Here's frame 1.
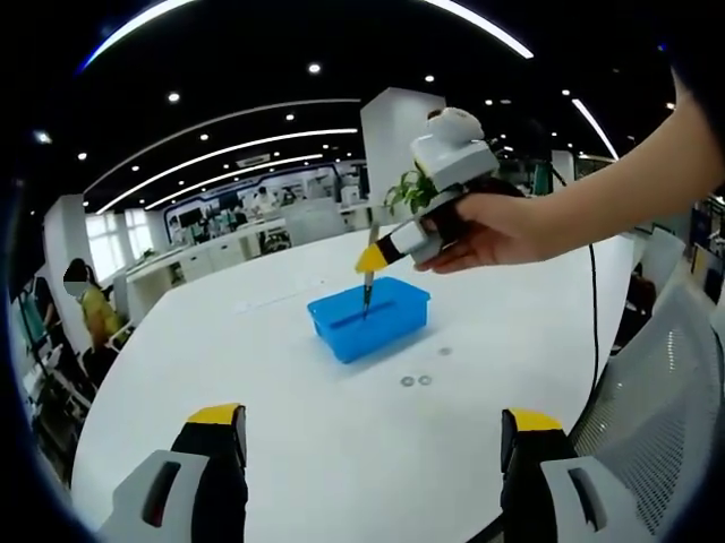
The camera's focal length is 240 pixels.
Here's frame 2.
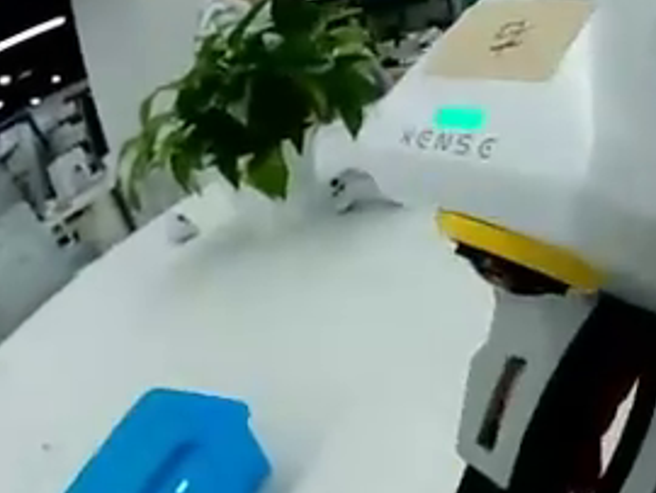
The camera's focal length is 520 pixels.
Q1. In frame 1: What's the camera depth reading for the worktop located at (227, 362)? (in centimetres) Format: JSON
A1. {"answer_cm": 33.9}

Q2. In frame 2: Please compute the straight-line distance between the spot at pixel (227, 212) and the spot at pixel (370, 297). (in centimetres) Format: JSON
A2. {"answer_cm": 56.1}

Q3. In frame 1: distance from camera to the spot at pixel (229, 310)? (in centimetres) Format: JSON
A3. {"answer_cm": 52.9}

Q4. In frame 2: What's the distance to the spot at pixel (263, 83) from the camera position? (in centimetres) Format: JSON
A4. {"answer_cm": 63.3}

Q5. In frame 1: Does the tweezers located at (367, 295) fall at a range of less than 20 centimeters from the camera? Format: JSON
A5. {"answer": false}

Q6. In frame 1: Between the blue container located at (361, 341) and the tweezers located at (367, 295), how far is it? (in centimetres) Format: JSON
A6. {"answer_cm": 7.1}

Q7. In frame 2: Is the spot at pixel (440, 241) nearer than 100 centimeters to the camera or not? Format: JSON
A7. {"answer": true}

